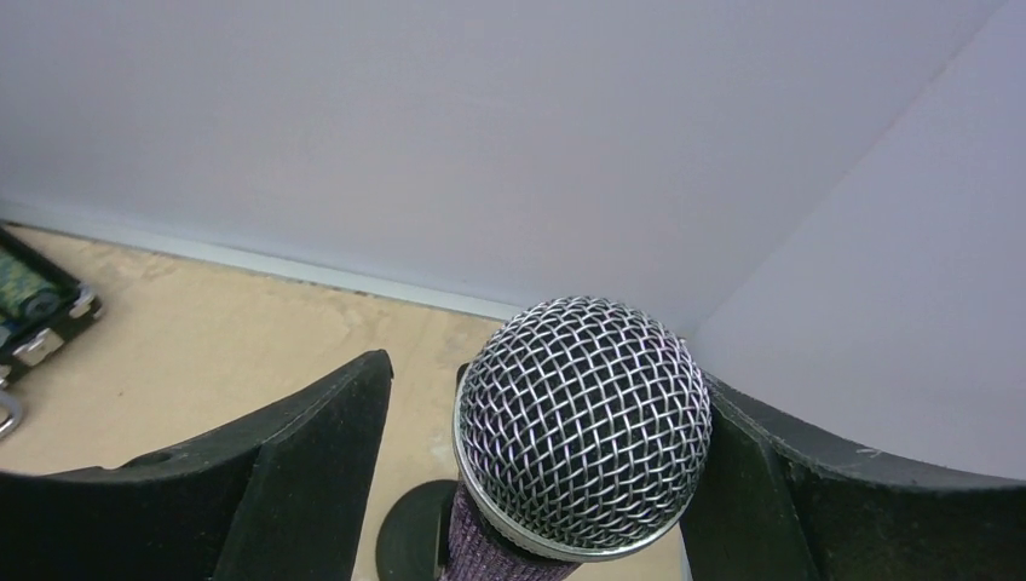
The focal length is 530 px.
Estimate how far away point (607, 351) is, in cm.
9.6
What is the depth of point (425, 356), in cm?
54.0
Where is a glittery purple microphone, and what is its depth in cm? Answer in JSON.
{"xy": [582, 418], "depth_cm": 9.0}
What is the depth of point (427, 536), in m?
0.43
